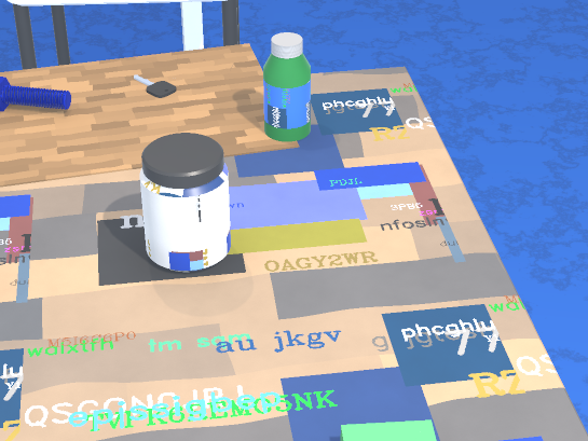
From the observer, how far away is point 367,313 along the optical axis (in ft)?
3.117

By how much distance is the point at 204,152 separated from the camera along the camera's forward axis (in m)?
0.963

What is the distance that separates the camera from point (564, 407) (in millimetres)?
862

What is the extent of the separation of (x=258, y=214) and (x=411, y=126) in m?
0.217

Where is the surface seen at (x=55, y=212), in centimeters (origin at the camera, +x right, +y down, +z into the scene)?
(-21.7, -0.7, 106.8)

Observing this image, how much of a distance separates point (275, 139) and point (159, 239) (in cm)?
23.4

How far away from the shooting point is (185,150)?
0.965 meters

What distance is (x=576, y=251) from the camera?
2.220 metres

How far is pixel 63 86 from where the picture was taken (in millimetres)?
1262

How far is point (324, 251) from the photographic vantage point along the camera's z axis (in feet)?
3.341

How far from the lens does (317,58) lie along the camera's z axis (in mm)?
2872

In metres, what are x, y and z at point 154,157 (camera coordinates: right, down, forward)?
(-0.113, -0.051, 0.956)

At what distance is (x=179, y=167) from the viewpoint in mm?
944

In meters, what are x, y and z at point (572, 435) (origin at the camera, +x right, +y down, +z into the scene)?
(0.196, 0.152, 0.839)
